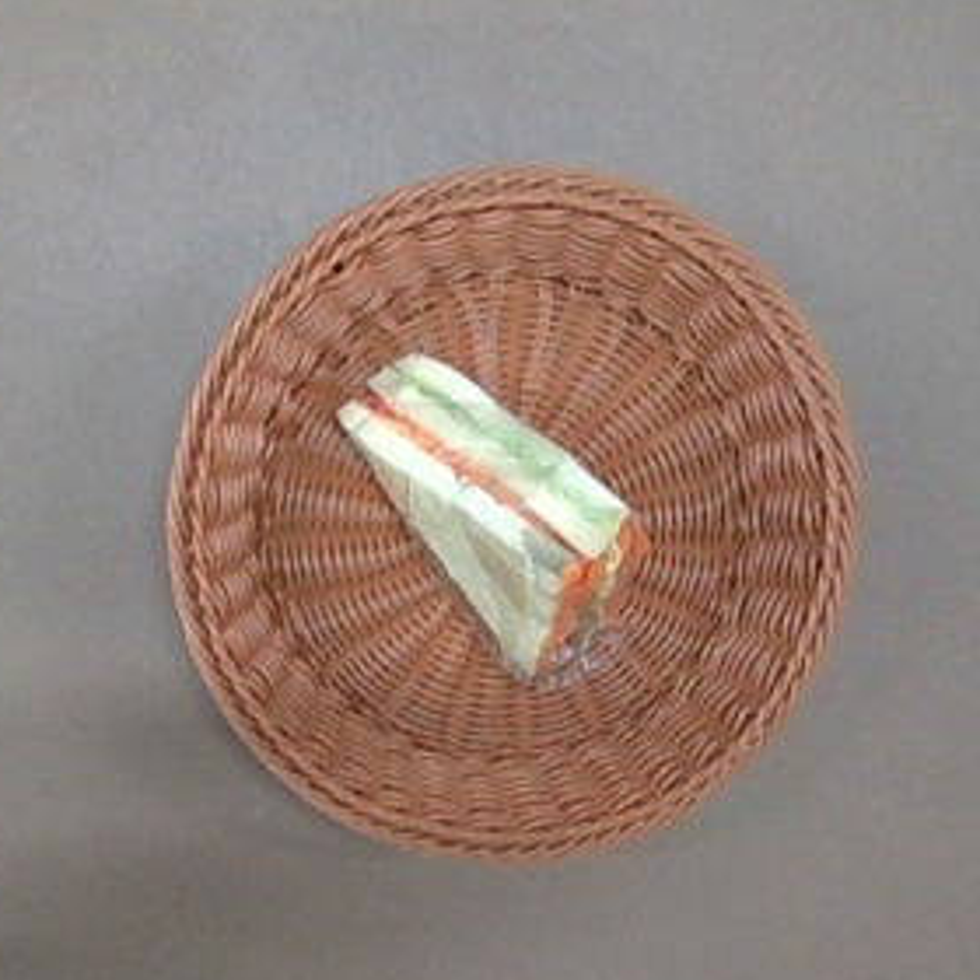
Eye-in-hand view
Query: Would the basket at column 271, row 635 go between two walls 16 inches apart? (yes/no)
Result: yes
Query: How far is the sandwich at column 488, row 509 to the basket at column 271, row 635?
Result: around 5.3 inches
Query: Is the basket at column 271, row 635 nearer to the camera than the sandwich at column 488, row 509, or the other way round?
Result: the sandwich
